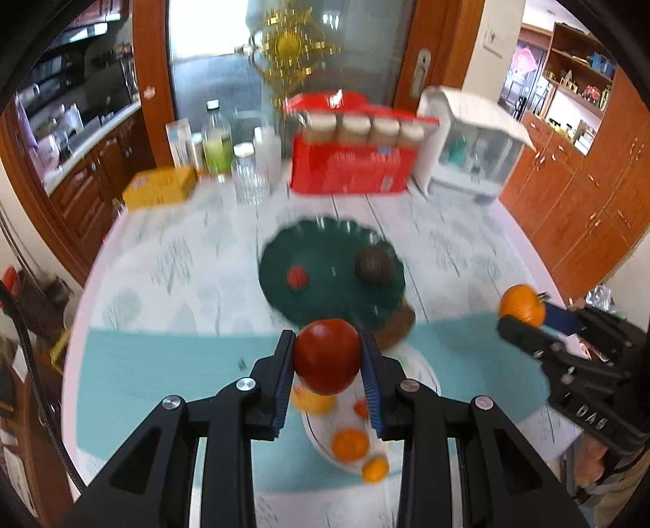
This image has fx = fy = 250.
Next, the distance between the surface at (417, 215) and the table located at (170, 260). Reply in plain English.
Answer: That's roughly 0.542 m.
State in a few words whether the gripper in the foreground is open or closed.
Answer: Partly open, around a tomato
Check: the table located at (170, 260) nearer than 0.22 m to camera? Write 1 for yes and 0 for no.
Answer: 0
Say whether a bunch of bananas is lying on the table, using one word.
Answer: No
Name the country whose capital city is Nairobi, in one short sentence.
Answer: Nairobi is the capital of Kenya.
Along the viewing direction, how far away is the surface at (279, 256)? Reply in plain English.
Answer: Depth: 0.418 m.
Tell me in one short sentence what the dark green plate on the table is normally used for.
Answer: It is normally used for holding or serving food.
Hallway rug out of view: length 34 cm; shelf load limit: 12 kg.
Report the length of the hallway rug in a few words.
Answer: 34 cm
